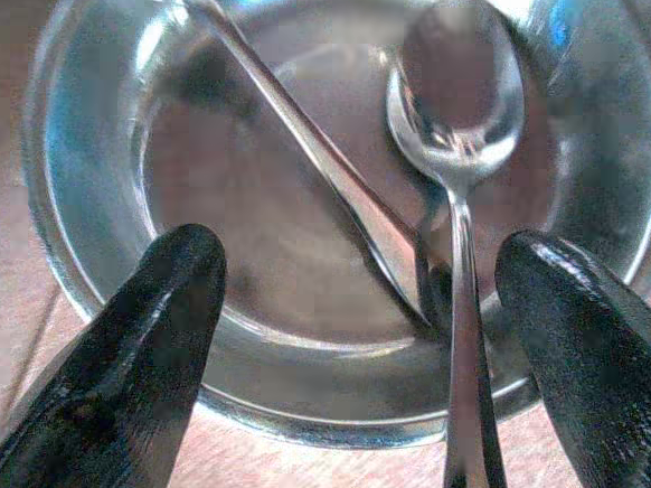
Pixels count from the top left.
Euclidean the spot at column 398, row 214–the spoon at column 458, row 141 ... 3.0 cm
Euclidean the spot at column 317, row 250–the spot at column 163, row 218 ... 4.8 cm
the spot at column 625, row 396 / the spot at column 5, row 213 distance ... 19.2 cm
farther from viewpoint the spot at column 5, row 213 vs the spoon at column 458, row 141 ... the spot at column 5, row 213
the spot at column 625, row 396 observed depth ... 6.3 cm
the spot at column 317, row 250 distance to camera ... 14.0 cm
